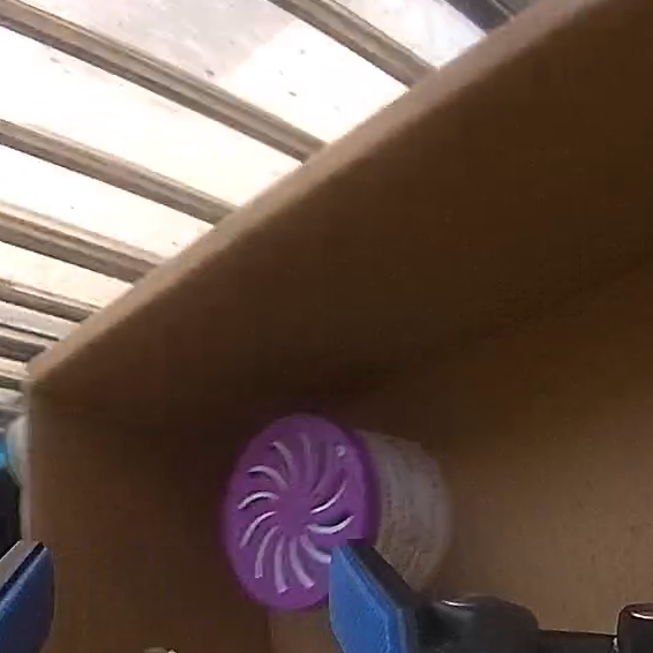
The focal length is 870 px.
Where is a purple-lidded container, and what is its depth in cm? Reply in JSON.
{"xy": [312, 486], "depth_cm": 25.2}
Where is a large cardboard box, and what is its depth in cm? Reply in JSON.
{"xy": [600, 262], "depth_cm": 23.0}
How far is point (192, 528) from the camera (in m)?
0.32
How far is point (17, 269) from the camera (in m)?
0.85
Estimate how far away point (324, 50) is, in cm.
57.4
